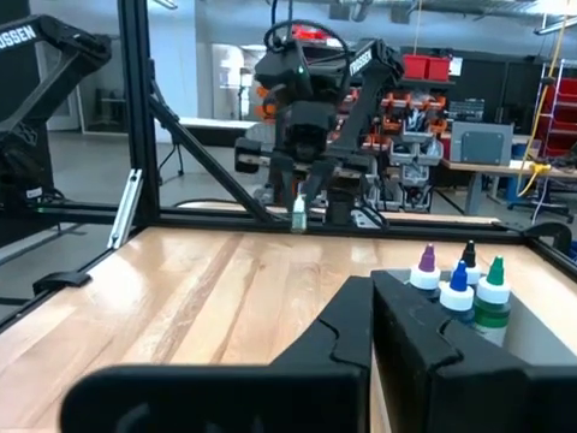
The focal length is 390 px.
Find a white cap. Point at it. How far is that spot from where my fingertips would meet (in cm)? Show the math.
Where the fingertips would meet: at (370, 284), depth ≈ 10.9 cm
White cap: at (457, 300), depth ≈ 32.8 cm
Ahead = object depth - fingertip depth = 32.8 - 10.9 = 21.9 cm
Right of the fingertips ≈ 9.5 cm
Down from the fingertips ≈ 5.0 cm
Distance = √(ahead² + right² + down²) = √(21.9² + 9.5² + 5.0²) = 24.4 cm
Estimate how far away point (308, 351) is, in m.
0.06
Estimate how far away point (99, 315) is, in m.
0.43
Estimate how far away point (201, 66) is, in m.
4.62
